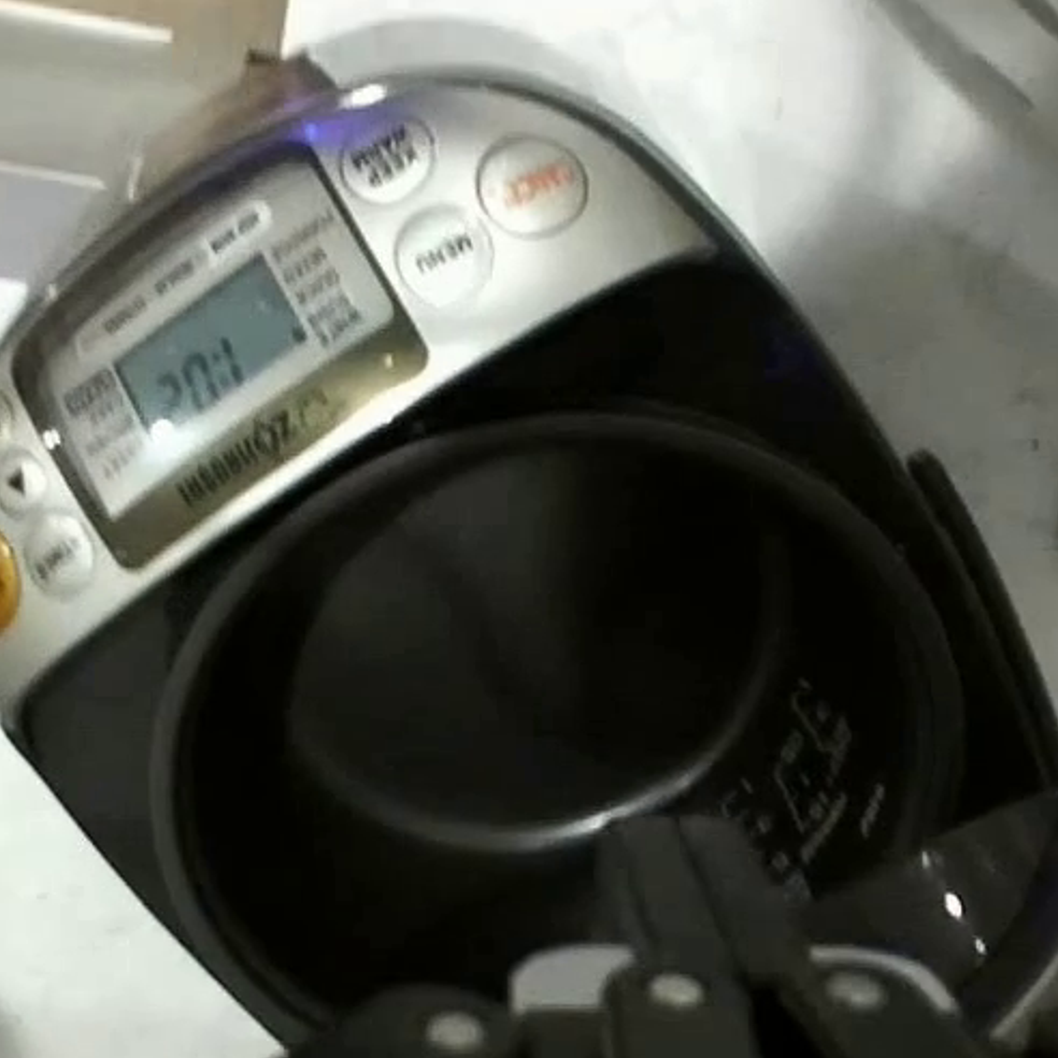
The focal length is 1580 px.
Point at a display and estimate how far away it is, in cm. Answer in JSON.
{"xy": [231, 332], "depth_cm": 34.6}
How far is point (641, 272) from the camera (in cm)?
33.6
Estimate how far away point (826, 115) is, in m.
0.487
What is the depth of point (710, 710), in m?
0.535
